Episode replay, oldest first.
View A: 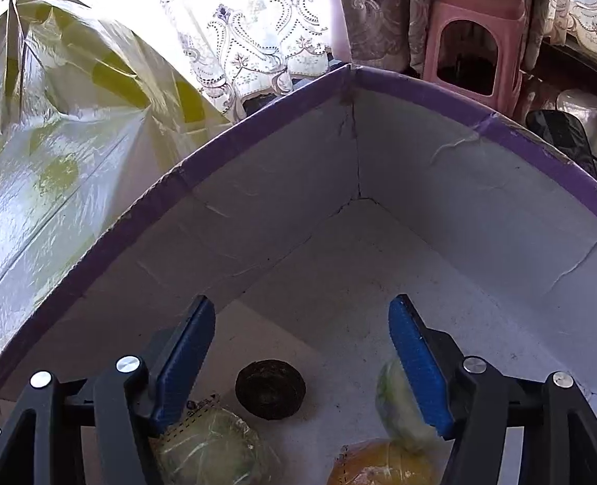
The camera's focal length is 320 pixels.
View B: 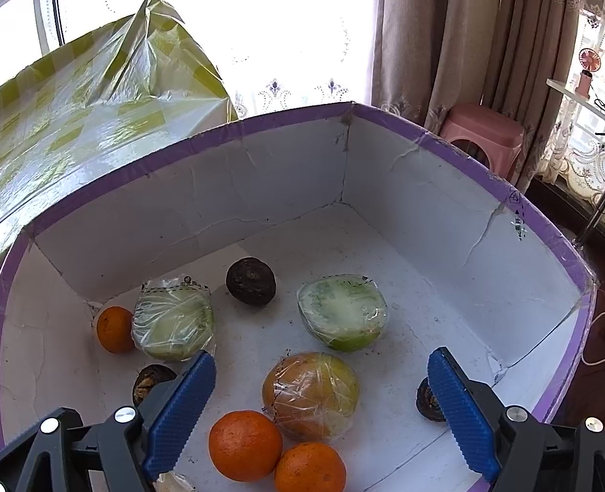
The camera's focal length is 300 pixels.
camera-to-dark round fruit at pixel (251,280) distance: 22.6 cm
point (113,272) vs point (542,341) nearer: point (542,341)
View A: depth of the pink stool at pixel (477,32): 95.3 cm
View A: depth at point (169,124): 18.4 cm
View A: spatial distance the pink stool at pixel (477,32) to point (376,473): 145.1 cm
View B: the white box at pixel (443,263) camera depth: 22.7 cm
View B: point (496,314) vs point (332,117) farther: point (332,117)
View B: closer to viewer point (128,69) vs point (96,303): point (96,303)
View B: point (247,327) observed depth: 22.4 cm
